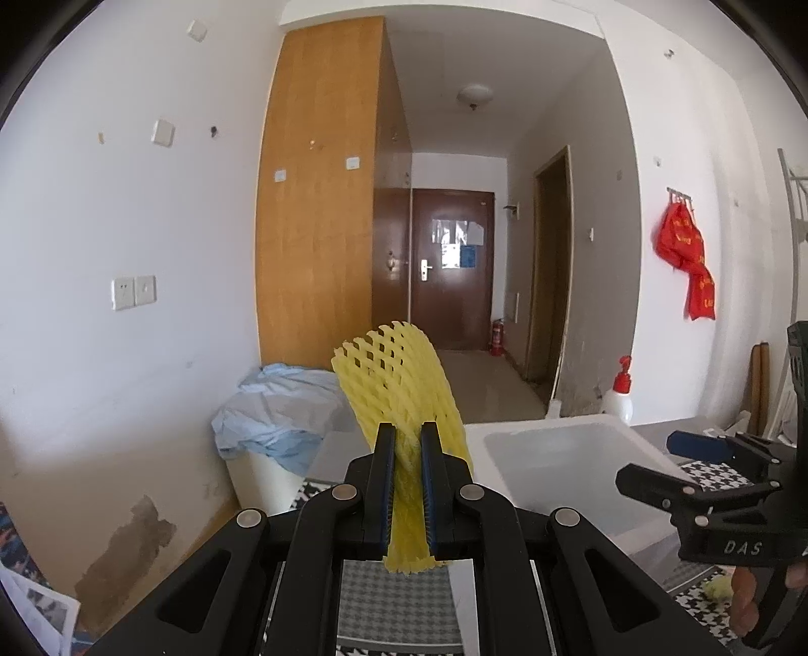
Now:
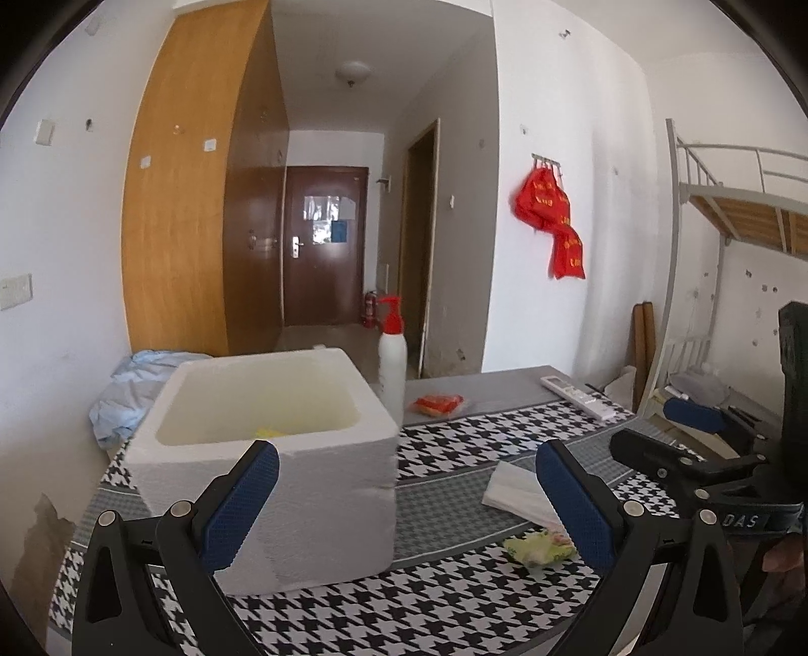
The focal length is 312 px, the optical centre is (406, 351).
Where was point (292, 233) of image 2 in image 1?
[421, 256]
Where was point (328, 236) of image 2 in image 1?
[457, 261]
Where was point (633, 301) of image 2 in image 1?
[753, 341]
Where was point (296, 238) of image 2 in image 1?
[424, 261]
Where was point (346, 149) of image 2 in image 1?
[470, 173]
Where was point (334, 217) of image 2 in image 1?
[462, 242]
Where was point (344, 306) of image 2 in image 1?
[471, 332]
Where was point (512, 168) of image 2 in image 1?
[652, 203]
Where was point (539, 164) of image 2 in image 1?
[674, 199]
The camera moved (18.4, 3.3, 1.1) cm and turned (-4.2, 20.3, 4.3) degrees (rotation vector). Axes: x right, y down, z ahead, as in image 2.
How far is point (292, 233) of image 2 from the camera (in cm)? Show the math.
Match in image 1: (421, 256)
Lens distortion: too large to triangulate
Estimated depth ~ 341.7 cm
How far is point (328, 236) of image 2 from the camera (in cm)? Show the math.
Match in image 1: (457, 261)
Lens distortion: too large to triangulate
Estimated depth ~ 356.2 cm
